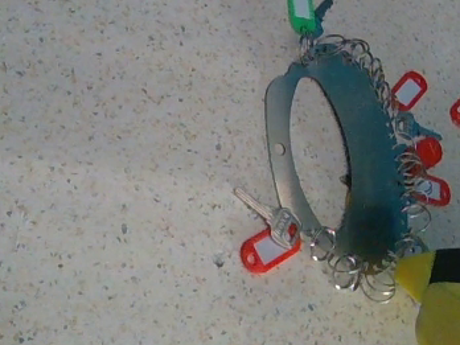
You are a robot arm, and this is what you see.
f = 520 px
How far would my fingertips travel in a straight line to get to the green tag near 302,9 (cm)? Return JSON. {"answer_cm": 35.4}
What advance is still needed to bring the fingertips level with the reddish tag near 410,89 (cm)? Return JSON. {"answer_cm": 33.7}
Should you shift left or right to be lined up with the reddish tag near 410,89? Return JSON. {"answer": "right"}
